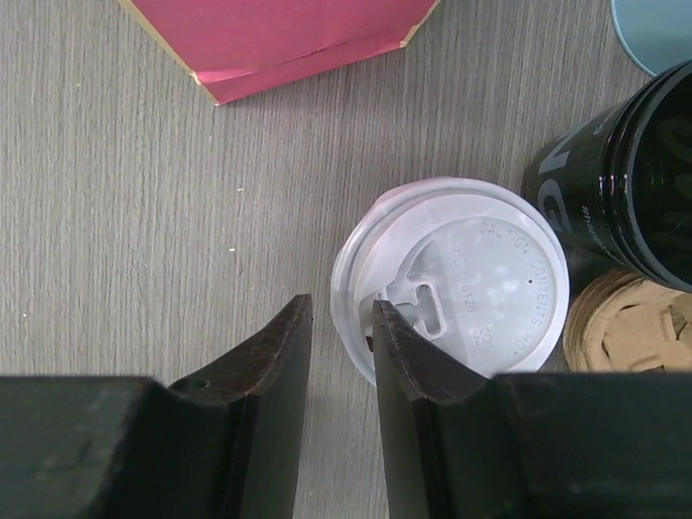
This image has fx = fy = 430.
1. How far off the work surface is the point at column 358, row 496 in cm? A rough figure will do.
Its height is 0 cm.
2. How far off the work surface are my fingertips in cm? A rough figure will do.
The drop is 10 cm.
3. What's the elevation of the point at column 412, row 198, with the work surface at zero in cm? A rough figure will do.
Its height is 9 cm.
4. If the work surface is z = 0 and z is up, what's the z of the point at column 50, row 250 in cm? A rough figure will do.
Its height is 0 cm.
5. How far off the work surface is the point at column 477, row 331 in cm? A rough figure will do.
Its height is 10 cm.
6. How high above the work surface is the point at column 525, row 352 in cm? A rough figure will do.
It's 10 cm up.
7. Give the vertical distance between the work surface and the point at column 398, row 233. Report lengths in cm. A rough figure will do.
Its height is 10 cm.
